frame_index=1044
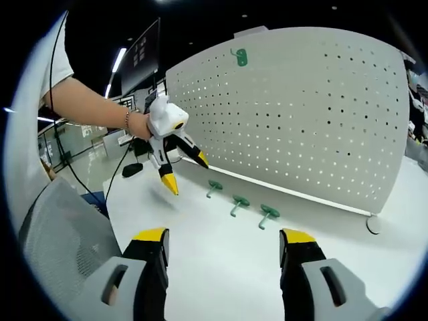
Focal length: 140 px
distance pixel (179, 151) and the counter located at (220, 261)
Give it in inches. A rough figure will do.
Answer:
Approx. 19 inches.
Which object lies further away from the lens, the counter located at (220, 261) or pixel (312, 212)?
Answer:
Pixel (312, 212).
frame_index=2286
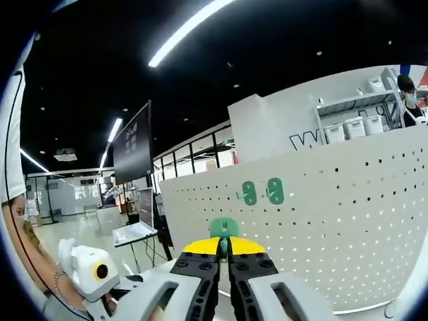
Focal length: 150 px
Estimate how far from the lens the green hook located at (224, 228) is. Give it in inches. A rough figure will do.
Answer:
Approx. 5 inches.
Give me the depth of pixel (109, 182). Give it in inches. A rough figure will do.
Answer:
Approx. 173 inches.
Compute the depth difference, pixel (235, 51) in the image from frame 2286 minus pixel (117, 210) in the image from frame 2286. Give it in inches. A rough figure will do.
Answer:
Approx. -67 inches.
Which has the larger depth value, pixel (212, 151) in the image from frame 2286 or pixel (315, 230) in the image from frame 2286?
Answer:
Pixel (212, 151) in the image from frame 2286.
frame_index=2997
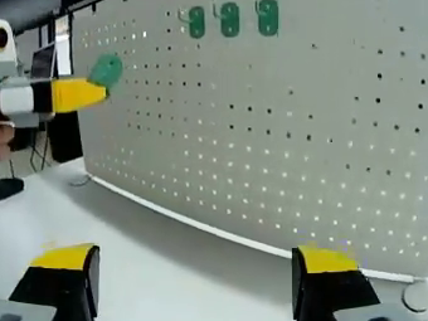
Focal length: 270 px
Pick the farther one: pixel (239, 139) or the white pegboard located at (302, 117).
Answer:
Pixel (239, 139).
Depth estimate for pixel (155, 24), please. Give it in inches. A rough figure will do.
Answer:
Approx. 14 inches.
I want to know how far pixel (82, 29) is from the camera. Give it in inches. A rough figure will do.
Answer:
Approx. 18 inches.
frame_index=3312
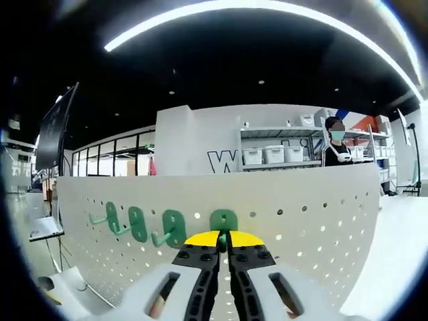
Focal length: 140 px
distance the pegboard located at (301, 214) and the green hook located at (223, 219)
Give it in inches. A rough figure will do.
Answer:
Approx. 3 inches.
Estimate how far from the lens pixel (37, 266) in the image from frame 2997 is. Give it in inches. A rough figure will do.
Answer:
Approx. 3 inches.
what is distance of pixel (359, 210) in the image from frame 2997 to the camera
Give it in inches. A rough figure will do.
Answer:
Approx. 11 inches.
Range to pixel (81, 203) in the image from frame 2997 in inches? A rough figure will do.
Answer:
Approx. 19 inches.
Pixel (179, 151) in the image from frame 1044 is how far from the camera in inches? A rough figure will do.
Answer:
Approx. 23 inches.
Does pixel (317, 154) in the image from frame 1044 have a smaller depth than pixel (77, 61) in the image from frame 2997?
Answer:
Yes.
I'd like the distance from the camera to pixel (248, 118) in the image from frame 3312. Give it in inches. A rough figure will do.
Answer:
Approx. 103 inches.
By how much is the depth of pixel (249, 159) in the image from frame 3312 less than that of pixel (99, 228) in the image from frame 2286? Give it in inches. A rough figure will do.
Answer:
30 inches.
